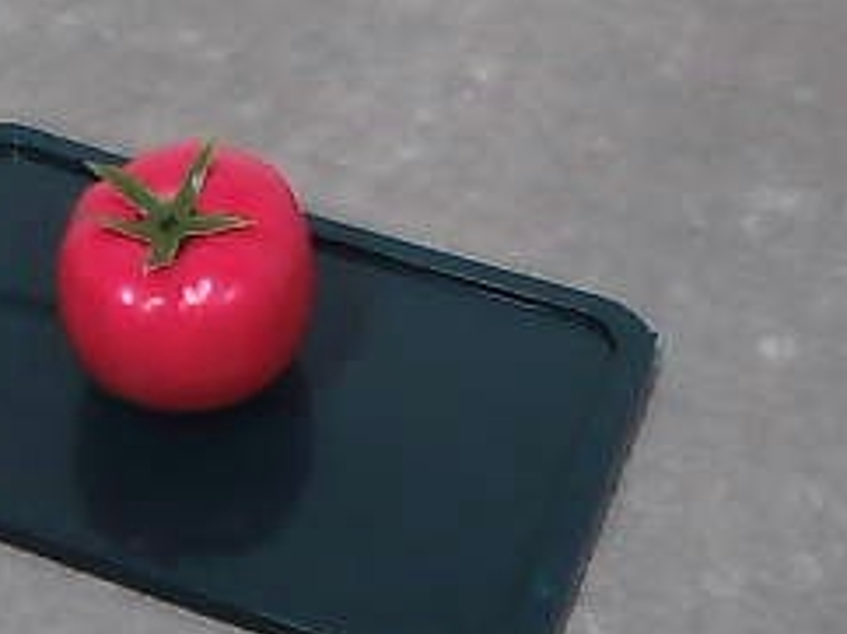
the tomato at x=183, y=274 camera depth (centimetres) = 45.2
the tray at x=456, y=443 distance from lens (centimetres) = 49.0
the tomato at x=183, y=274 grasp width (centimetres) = 7.5
